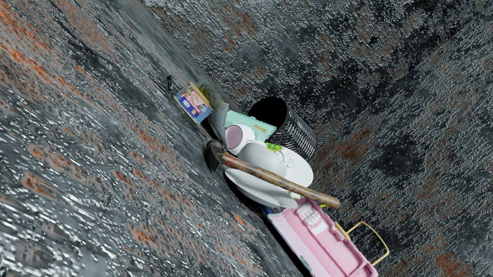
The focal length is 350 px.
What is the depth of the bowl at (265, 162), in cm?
89.6
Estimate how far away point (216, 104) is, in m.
0.988
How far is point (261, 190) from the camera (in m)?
0.757
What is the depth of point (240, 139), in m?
0.971
